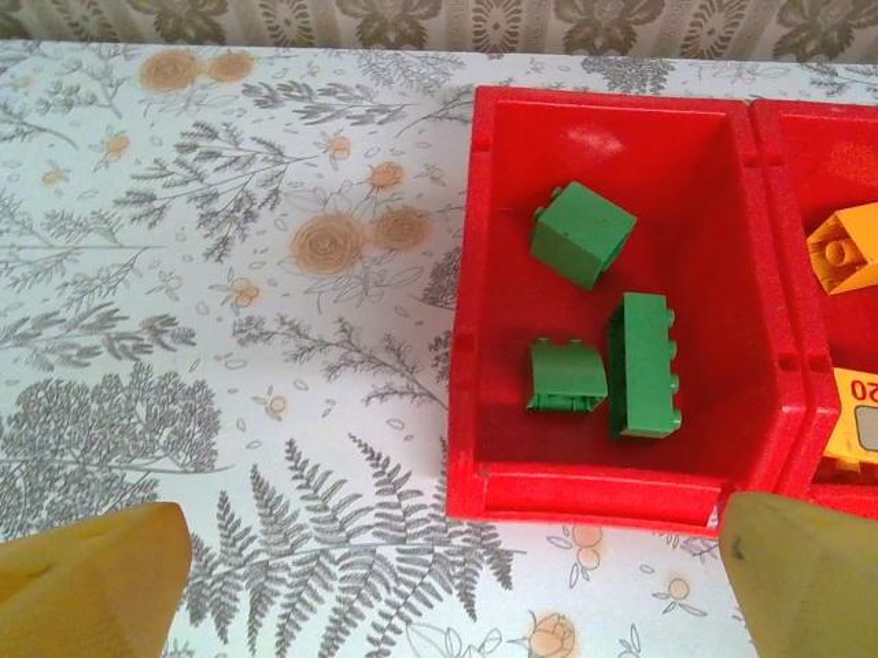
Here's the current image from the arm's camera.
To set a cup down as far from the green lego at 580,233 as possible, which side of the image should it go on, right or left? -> left
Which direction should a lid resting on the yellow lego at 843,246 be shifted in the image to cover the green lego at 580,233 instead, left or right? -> left
